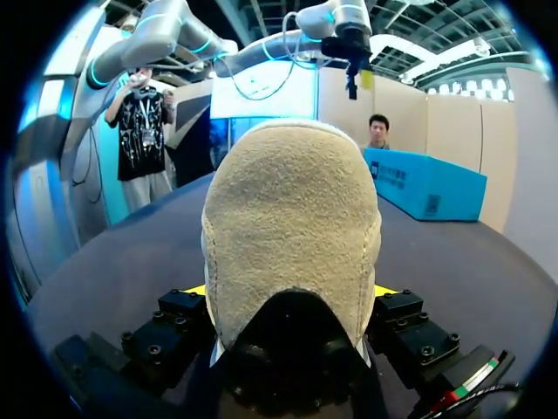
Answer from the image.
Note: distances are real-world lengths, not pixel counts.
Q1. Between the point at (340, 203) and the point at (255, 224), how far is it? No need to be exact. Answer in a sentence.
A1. The estimated distance from the point at (340, 203) to the point at (255, 224) is 3 centimetres.

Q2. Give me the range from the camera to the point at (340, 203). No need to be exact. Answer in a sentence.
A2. The distance between the lens and the point at (340, 203) is 6 centimetres.

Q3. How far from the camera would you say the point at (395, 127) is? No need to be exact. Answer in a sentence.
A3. Along the camera's viewing axis, the point at (395, 127) is 172 centimetres out.

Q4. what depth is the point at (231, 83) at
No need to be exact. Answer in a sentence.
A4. The depth at the point at (231, 83) is 143 centimetres.

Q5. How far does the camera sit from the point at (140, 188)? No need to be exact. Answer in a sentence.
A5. The point at (140, 188) appears at a camera distance of 89 centimetres.

